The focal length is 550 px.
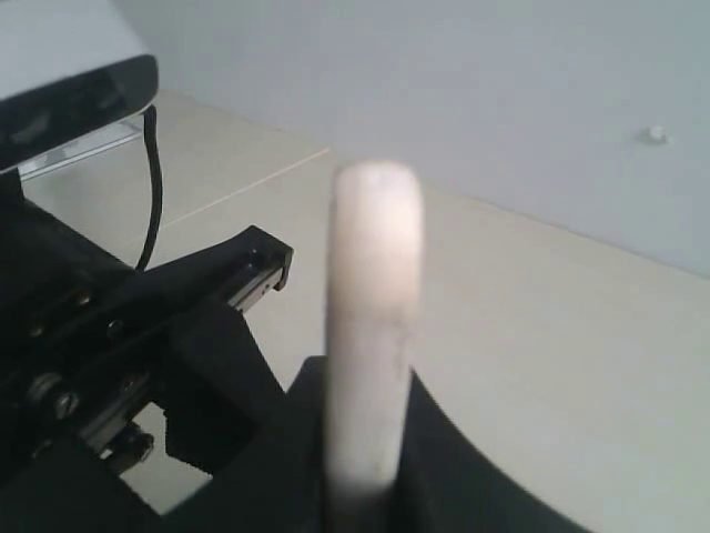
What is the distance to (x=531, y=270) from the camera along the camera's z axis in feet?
1.818

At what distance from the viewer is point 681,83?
1.422 feet

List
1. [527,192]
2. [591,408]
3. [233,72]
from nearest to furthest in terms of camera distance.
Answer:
[591,408], [527,192], [233,72]

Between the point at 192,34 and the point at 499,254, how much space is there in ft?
2.788

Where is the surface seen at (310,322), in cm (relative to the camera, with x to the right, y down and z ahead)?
(-4.3, 7.7, 55.0)

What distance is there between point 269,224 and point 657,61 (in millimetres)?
476

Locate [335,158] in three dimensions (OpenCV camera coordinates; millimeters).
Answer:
(-28, -141, 872)

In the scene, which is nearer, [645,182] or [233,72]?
[645,182]

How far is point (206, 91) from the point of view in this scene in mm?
1211

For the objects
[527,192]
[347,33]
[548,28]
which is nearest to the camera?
[548,28]

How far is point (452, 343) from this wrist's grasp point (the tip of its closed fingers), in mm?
383

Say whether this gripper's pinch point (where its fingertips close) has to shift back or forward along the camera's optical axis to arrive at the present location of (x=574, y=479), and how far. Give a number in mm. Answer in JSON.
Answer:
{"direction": "forward", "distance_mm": 246}

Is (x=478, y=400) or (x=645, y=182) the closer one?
(x=478, y=400)

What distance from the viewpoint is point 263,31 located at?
0.905 metres

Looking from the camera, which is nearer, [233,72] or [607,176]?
[607,176]

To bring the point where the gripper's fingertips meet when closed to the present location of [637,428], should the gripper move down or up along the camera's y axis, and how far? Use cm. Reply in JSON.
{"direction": "down", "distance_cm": 9.6}

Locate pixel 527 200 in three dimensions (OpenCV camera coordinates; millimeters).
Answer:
(198, -52, 623)

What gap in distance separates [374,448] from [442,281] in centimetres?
49.6

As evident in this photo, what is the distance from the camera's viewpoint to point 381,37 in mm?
687

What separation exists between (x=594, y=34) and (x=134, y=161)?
2.747ft

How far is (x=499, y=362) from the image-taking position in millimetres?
461

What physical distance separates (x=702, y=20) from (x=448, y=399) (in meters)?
0.338

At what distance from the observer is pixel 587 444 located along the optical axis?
1.265 ft

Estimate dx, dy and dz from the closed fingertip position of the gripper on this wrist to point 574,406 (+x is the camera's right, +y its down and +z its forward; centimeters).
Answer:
(16.6, 8.8, 29.2)

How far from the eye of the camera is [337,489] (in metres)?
0.083

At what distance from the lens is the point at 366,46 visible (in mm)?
718

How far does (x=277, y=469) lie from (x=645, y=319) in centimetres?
47.2
